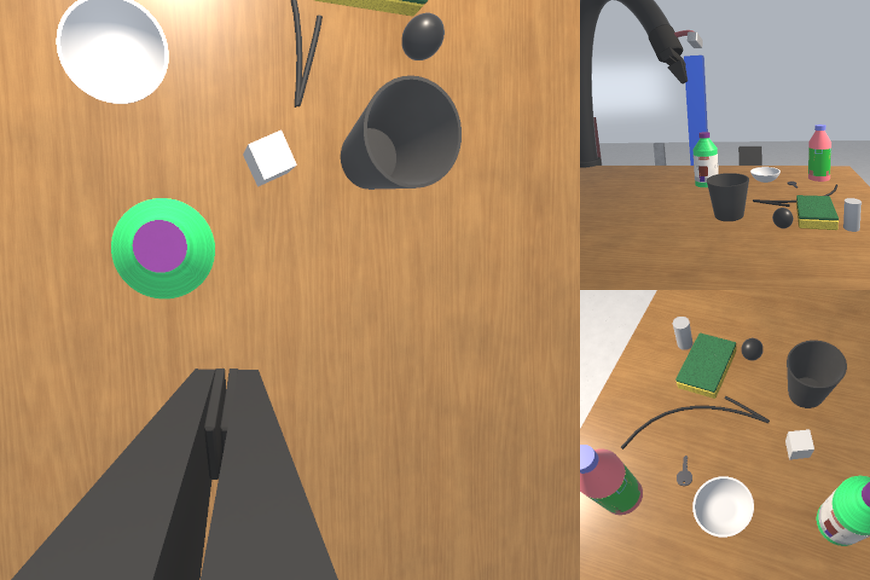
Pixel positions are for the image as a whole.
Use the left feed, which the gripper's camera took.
Prompt: Does the bowl seen at [113, 50] appear closer to the camera than the bottle seen at [163, 248] in this picture?
Response: nope

Prompt: Does the point at [7, 121] appear closer to the camera than the point at [442, 237] in this picture?
Response: yep

Prompt: Estimate the camera's range to the block seen at [268, 158]. Answer in centimeters.
Response: Somewhere near 34.6 cm.

Prompt: what is distance of the ball seen at [423, 37] to the camera
Answer in centimeters.
Response: Approximately 37.5 cm.

Prompt: Calculate the distance from the cup seen at [403, 137] to the bowl seen at [113, 50]. Answer in centimeters.
Response: 28.0 cm or so.

